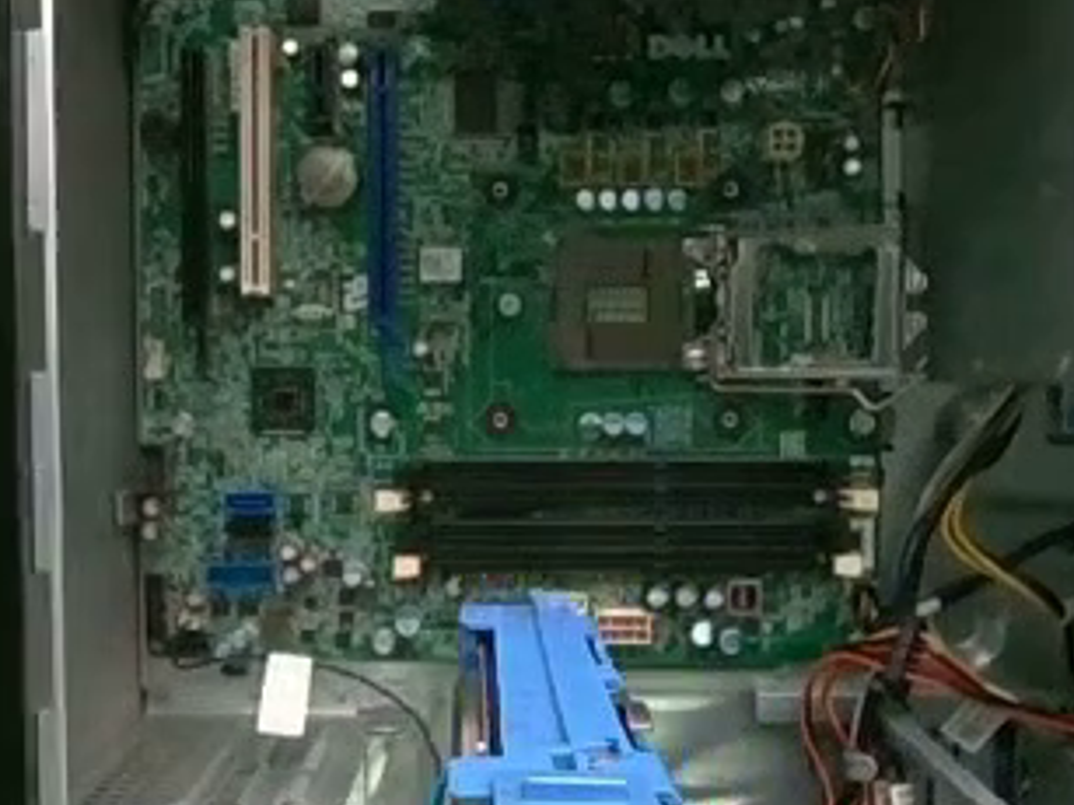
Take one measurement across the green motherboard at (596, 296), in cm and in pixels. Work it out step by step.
True size ≈ 24.2 cm
Edge pixels: (144, 287), (903, 303)
Size in pixels = √((903 − 144)² + (303 − 287)²) = 759 px
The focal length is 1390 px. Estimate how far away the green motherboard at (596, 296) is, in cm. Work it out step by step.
Depth = focal length × true size ÷ size in pixels = 1390 × 24.2 ÷ 759 = 44.3 cm
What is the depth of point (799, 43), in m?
0.446
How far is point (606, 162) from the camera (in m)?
0.450
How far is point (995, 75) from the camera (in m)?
0.367
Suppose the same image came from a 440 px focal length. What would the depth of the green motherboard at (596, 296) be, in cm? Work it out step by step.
Depth = focal length × true size ÷ size in pixels = 440 × 24.2 ÷ 759 = 14.0 cm
